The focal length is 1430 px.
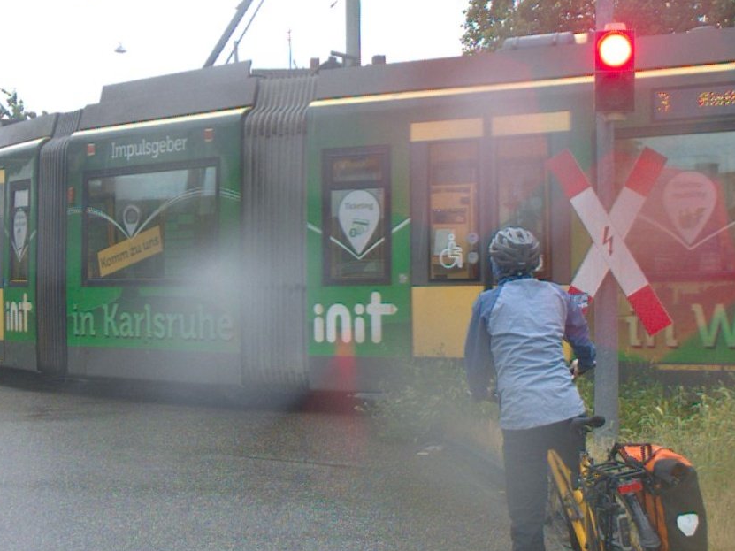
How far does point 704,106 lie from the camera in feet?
40.6

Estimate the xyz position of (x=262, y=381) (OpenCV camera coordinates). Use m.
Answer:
(-1.07, 1.03, 14.48)

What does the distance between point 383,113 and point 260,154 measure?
4.79 feet

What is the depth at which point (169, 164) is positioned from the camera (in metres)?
15.1

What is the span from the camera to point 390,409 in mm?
12137

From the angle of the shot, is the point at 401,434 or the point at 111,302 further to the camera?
the point at 111,302

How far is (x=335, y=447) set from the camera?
1166 centimetres

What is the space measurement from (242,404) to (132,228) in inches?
90.1

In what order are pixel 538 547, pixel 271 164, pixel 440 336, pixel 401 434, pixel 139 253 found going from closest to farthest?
pixel 538 547 → pixel 401 434 → pixel 440 336 → pixel 271 164 → pixel 139 253

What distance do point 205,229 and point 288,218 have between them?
983 mm

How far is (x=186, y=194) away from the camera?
49.2ft

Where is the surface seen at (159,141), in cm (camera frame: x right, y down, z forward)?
(-226, -140, 1538)

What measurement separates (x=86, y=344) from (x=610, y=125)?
6665mm

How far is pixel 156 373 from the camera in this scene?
15394 millimetres

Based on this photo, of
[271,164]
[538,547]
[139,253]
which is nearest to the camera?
[538,547]

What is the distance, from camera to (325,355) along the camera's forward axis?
13994 mm

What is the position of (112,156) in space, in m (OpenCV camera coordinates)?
(-2.87, -1.29, 15.89)

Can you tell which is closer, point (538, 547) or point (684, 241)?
point (538, 547)

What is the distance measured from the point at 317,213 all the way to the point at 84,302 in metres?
3.68

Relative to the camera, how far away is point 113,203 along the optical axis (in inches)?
624

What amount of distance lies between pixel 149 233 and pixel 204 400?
1.86 meters

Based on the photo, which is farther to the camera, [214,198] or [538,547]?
[214,198]

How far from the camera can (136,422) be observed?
13.6m
